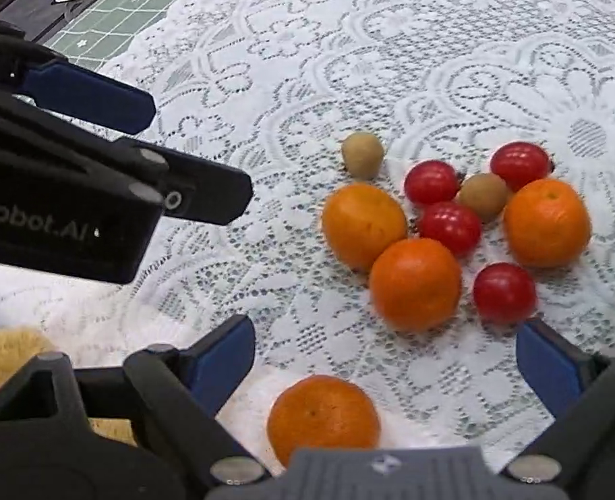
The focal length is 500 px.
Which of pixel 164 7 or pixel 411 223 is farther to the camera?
pixel 164 7

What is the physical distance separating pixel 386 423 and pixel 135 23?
0.503 m

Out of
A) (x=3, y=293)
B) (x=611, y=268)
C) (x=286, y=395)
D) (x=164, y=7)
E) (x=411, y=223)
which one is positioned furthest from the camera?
(x=164, y=7)

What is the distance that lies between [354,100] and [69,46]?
394 mm

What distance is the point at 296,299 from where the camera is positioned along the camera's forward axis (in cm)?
27.0

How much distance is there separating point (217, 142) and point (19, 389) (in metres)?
0.298

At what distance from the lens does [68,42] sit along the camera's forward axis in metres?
0.535

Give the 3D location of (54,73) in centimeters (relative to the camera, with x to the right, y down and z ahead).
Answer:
(-9.3, -5.9, 15.6)

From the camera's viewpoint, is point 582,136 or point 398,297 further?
point 582,136

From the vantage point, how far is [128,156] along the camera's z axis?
10.9 cm

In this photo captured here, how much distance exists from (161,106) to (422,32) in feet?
0.746

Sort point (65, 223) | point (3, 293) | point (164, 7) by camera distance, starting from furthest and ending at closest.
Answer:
point (164, 7) → point (3, 293) → point (65, 223)

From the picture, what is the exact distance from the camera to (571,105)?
29.9 cm

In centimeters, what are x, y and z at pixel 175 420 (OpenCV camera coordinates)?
(-2.1, 2.7, 7.5)

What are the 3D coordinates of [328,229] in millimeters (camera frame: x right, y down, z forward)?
(10, -10, 256)

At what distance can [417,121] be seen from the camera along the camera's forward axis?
32.5 centimetres

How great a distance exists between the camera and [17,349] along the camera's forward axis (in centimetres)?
26.1

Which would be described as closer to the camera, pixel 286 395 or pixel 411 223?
pixel 286 395

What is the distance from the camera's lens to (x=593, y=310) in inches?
8.82

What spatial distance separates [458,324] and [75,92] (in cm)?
20.0

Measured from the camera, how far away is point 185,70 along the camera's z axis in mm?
420

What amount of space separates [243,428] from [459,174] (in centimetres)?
17.6

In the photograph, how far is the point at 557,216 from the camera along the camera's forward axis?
22.0 cm
